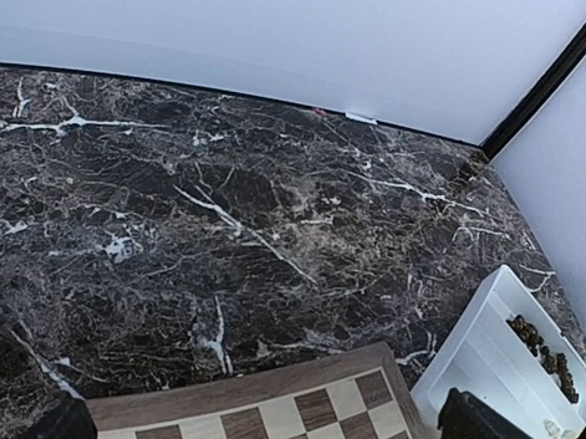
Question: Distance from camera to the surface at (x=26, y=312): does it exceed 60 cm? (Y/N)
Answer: N

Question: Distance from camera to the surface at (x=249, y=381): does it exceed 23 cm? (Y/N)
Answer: Y

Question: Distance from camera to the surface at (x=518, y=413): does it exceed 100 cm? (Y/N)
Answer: N

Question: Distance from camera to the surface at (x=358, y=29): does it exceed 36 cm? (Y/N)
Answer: Y

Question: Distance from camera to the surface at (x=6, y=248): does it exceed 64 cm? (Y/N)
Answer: N

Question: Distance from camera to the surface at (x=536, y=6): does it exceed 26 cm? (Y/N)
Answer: Y

